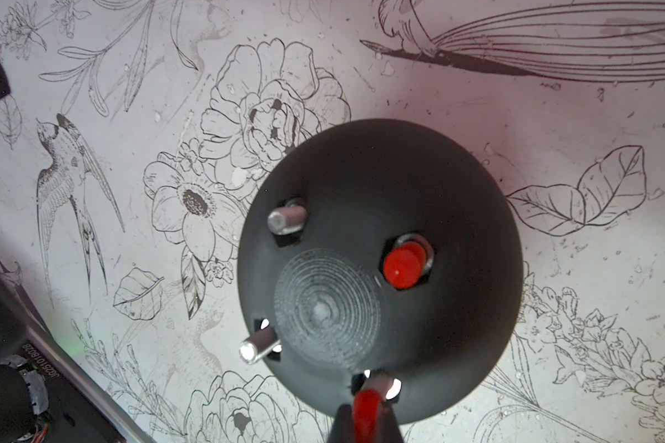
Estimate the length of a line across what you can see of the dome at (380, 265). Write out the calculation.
Real size ≈ 8.1 cm
Edges: (371, 371), (394, 120)
Apparent size = sqrt((394 - 371)^2 + (371 - 120)^2) = 252 px
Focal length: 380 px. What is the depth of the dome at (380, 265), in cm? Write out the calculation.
Depth = focal length * real size / apparent size = 380 * 8.1 / 252 = 12.2 cm
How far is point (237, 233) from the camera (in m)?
0.261
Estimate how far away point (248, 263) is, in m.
0.132
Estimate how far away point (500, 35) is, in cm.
19.8
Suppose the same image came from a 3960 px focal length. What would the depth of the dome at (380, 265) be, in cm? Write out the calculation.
Depth = focal length * real size / apparent size = 3960 * 8.1 / 252 = 127.3 cm
